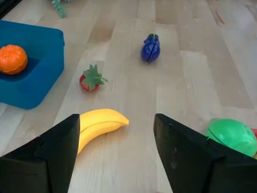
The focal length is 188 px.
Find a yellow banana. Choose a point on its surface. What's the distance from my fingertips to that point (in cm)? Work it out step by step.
Where the fingertips would meet: pixel (118, 123), depth ≈ 11.0 cm
Yellow banana: pixel (99, 126), depth ≈ 22.2 cm
Ahead = object depth - fingertip depth = 22.2 - 11.0 = 11.2 cm
Right of the fingertips ≈ -1.2 cm
Down from the fingertips ≈ 2.4 cm
Straight-line distance = sqrt(ahead^2 + right^2 + down^2) = sqrt(11.2^2 + (-1.2)^2 + 2.4^2) = 11.5 cm
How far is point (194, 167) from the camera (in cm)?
6.6
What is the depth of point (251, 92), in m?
0.289
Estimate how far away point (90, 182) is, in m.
0.202
